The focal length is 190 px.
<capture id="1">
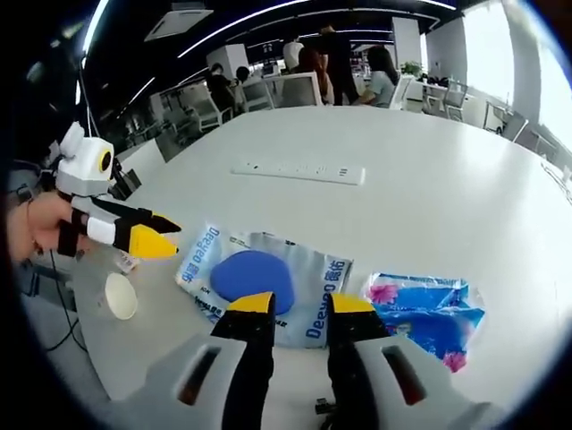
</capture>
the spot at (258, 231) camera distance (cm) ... 27.4
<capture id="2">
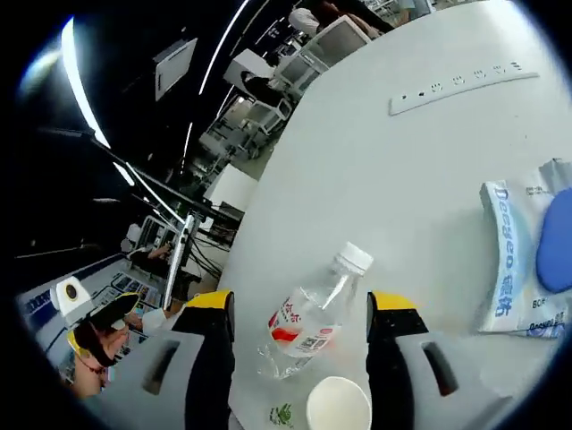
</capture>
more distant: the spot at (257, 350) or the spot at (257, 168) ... spot at (257, 168)
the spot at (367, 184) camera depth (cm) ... 22.6
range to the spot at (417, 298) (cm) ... 11.8
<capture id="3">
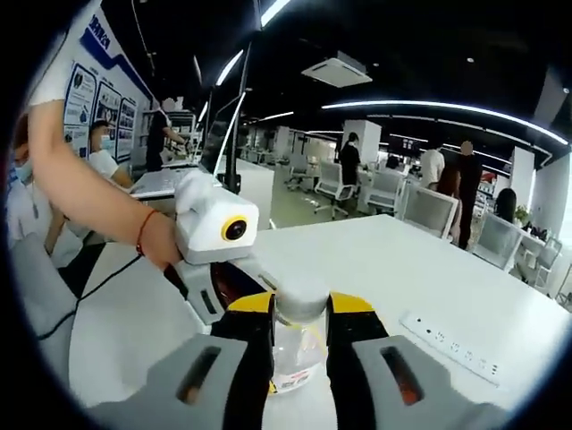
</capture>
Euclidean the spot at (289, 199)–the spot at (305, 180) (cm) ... 95.6
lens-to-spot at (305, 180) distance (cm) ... 454.8
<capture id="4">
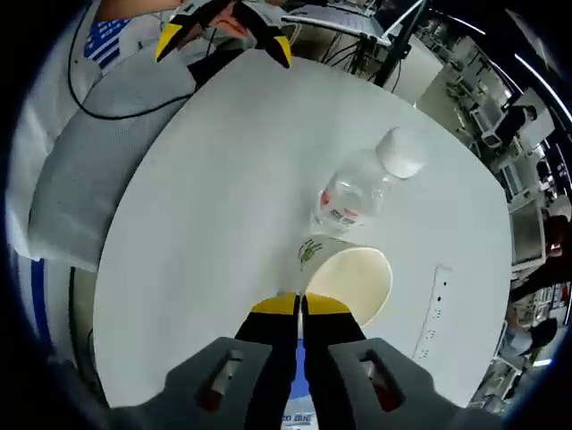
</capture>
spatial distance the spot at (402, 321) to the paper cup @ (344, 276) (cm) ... 22.9
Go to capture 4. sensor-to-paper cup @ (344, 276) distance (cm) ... 11.2
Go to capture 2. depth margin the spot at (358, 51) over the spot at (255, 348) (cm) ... 30.8
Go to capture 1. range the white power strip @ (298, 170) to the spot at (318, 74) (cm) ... 149.1
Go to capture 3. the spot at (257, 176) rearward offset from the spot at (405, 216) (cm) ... 53.1
